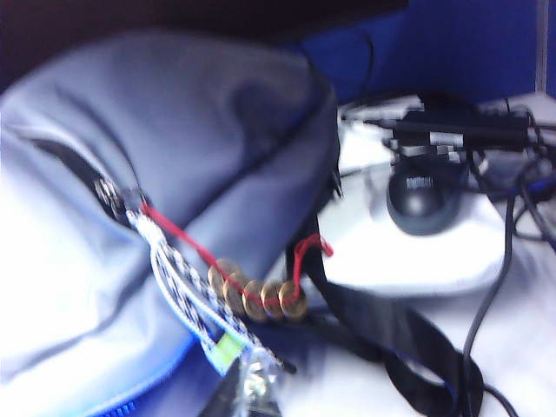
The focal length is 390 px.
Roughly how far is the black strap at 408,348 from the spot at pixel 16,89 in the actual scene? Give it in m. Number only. 0.348
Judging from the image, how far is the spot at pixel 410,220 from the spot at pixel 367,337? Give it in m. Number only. 0.115
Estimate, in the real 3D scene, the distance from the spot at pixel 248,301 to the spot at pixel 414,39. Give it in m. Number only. 0.543
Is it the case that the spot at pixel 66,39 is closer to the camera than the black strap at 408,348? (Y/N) N.
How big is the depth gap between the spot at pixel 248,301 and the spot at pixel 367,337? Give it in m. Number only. 0.035
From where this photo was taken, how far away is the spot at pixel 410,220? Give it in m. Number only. 0.299
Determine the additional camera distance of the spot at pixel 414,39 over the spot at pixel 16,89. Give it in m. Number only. 0.301
